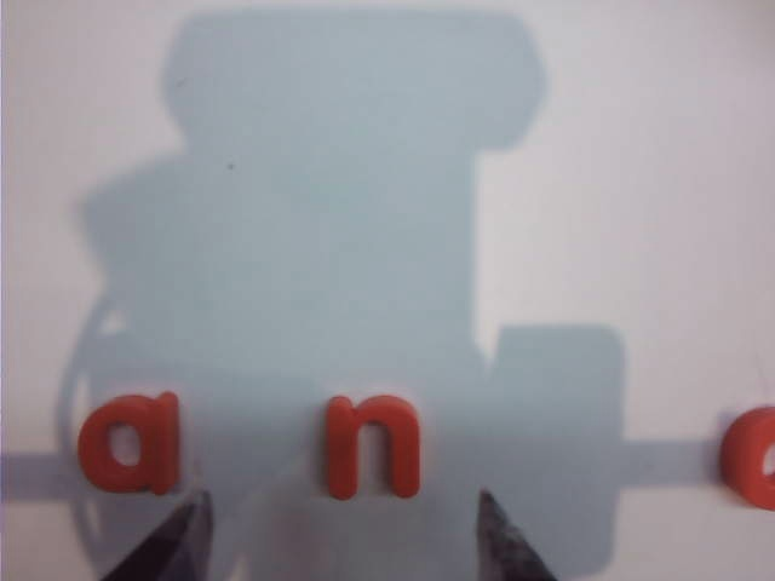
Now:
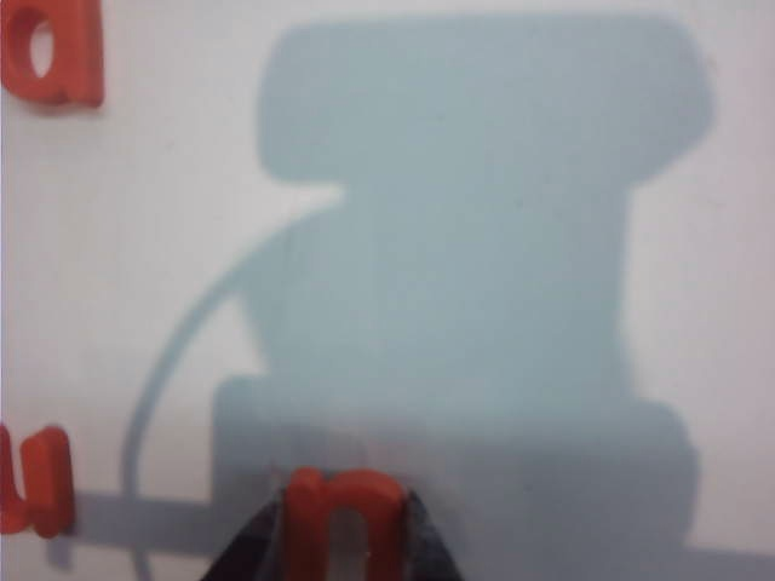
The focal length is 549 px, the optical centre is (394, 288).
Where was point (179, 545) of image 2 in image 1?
out of view
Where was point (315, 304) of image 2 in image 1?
out of view
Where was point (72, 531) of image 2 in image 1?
out of view
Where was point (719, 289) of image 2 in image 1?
out of view
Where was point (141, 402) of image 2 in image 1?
out of view
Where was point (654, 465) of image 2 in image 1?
out of view
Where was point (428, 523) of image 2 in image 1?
on the gripper
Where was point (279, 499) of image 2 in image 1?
on the gripper
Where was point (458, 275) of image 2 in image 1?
out of view
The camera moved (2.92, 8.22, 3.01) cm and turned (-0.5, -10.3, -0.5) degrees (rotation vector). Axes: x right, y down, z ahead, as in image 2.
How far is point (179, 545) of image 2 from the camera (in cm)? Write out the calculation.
Same point in image 1: out of view, so can't triangulate
Depth: about 12.2 cm
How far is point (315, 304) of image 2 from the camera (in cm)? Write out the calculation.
Same point in image 1: out of view, so can't triangulate
Depth: about 11.2 cm
